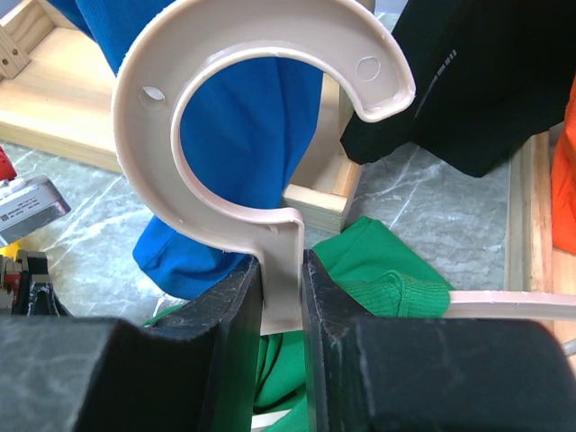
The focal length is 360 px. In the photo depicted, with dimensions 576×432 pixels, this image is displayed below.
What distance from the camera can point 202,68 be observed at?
3.37 inches

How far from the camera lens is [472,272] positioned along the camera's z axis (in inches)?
13.24

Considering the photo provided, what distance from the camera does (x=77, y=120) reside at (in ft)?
1.564

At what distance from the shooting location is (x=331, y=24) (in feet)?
0.266

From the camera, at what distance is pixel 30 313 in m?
0.211

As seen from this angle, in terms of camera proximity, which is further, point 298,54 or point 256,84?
point 256,84

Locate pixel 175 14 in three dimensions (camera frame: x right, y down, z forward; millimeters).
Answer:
(-26, -43, 76)

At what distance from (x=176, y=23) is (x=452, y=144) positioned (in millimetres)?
368

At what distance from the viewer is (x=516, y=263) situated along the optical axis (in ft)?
1.028

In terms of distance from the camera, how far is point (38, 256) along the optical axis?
0.838 ft

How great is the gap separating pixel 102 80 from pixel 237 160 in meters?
0.334

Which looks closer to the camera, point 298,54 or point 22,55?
point 298,54

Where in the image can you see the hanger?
(261,22)

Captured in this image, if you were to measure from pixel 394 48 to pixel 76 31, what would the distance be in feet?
2.185

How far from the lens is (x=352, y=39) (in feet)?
0.272

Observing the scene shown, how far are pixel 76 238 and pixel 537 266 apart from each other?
45.4 cm

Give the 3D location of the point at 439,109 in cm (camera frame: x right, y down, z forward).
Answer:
(15.1, -10.9, 36.7)

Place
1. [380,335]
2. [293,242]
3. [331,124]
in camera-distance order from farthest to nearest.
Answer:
[331,124] > [293,242] > [380,335]
